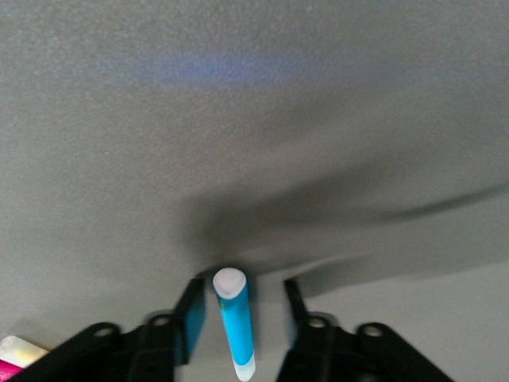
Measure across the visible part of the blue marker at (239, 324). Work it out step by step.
True size ≈ 1.3 cm
Endpoints: (224, 326), (250, 323)
Apparent size = √((250 - 224)² + (326 - 323)²) = 26 px
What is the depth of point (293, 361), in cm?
8.9
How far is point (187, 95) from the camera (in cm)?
8.3
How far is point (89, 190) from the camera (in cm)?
10.9
